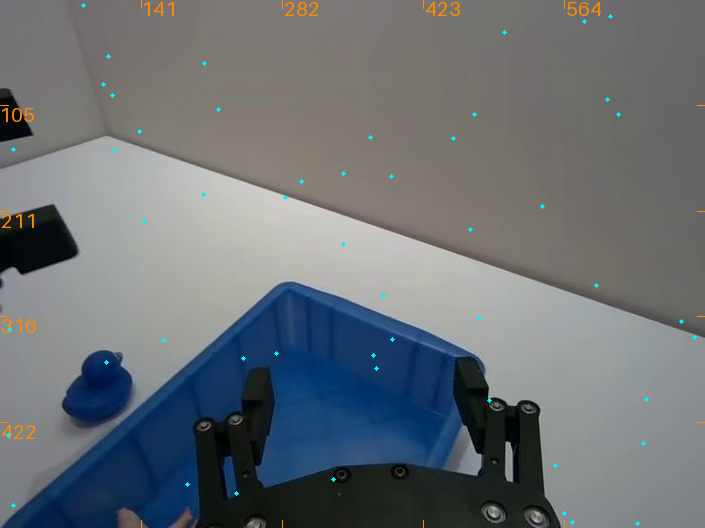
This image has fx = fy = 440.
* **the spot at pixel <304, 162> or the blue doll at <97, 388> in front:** The blue doll at <97, 388>
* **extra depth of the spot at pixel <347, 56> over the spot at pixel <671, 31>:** 149 millimeters
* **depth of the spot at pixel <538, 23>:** 375 millimeters
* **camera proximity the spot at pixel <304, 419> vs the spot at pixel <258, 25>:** The spot at pixel <304, 419>
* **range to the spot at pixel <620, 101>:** 372 millimeters
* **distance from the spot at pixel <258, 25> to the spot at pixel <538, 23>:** 323 millimeters
